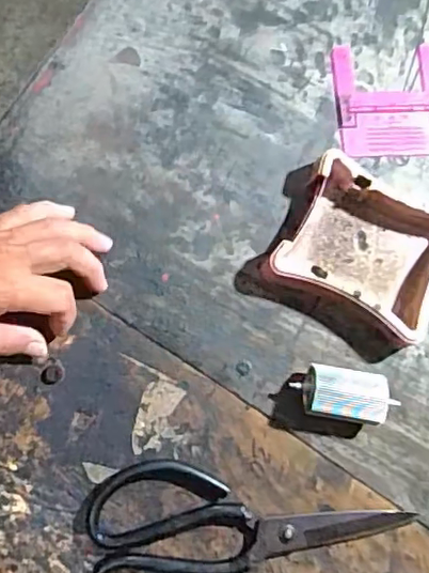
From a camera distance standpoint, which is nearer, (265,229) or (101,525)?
(101,525)

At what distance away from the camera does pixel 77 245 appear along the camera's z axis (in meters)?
0.410

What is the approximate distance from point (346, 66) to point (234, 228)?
16.9 cm

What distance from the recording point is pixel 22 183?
44.9cm

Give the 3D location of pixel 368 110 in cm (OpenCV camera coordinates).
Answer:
(12.5, -14.2, 48.6)

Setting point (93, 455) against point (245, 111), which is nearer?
point (93, 455)

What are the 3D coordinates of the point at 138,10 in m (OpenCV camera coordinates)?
(-0.063, -0.228, 0.480)

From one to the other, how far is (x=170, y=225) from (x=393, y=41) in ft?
0.805

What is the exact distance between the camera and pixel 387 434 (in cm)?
44.8

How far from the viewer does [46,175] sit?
1.486 ft

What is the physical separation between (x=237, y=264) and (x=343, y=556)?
21.3 centimetres

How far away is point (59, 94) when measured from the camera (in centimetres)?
46.3

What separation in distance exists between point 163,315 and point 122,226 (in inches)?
2.96

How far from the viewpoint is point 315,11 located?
1.632ft

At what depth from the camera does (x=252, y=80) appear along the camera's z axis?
48.3 cm

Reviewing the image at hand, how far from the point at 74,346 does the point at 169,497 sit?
0.405 feet

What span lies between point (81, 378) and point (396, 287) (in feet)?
0.791

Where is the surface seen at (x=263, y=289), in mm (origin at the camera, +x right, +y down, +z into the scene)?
(36, 1, 455)

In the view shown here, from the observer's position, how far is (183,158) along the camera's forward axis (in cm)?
46.6

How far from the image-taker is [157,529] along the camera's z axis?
42.0 centimetres

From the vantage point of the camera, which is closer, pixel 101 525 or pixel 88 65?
pixel 101 525
